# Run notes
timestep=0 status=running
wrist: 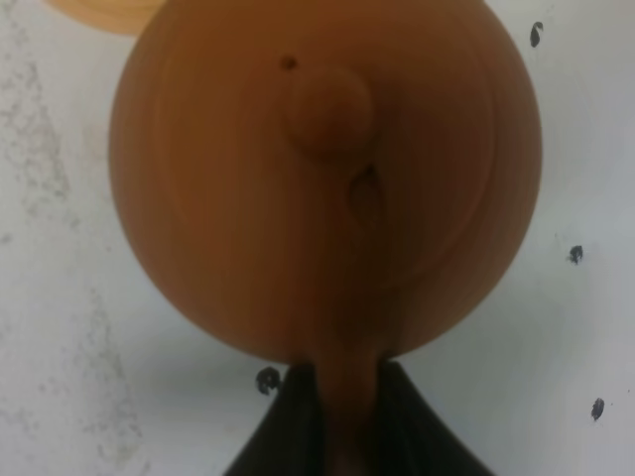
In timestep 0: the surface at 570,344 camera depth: 10.7 inches
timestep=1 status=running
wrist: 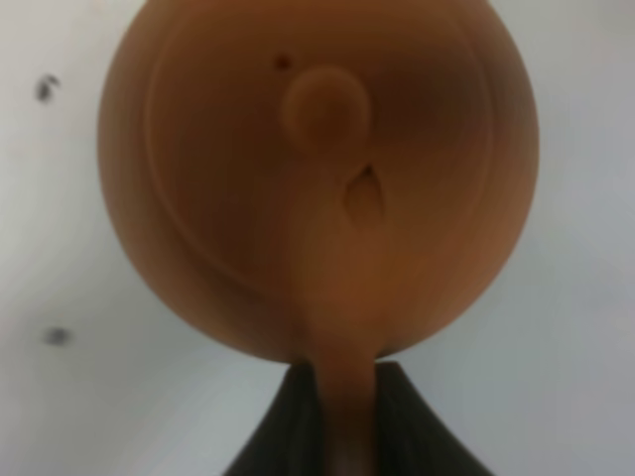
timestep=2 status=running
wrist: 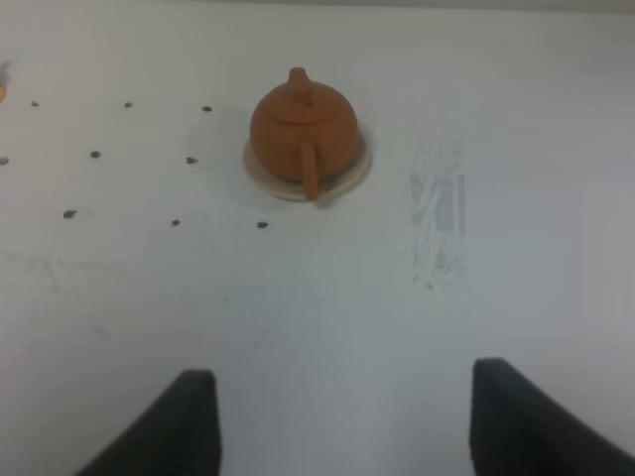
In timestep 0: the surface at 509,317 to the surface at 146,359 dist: 5.8 inches
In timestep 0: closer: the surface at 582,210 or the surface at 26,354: the surface at 26,354
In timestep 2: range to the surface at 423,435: 14.2 inches
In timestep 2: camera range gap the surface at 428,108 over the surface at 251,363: 6.6 inches
